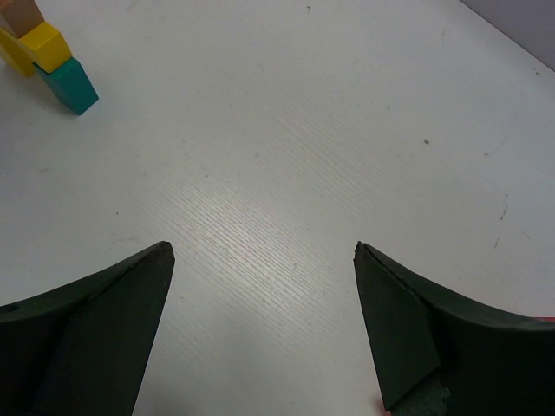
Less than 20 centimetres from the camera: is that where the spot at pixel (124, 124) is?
No
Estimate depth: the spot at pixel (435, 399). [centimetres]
Roughly 7.6 centimetres
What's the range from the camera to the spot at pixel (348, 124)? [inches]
Roughly 14.1 inches
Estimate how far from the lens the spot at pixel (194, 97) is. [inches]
Roughly 13.2 inches
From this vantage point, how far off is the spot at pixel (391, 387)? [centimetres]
Roughly 10.3 centimetres
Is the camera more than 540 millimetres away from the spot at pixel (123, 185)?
No
